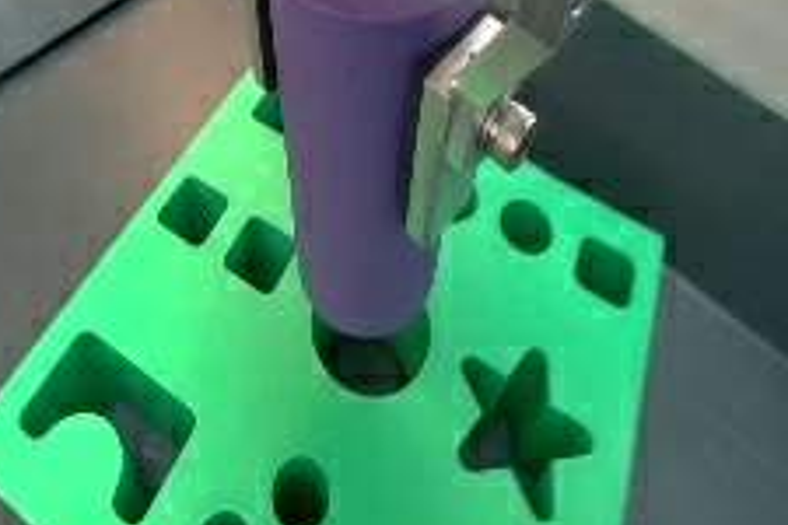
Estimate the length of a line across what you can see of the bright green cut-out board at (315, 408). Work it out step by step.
True size ≈ 23.7 cm
Edge pixels: (55, 326), (626, 506)
Size in pixels = √((626 − 55)² + (506 − 326)²) = 599 px
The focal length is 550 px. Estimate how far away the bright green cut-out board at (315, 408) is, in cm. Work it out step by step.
Distance = focal length × true size / size in pixels = 550 × 23.7 / 599 = 21.8 cm
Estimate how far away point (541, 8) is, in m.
0.10
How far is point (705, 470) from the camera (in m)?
0.27
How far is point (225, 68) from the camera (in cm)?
39.0
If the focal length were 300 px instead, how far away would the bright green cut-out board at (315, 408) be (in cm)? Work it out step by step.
Distance = focal length × true size / size in pixels = 300 × 23.7 / 599 = 11.9 cm
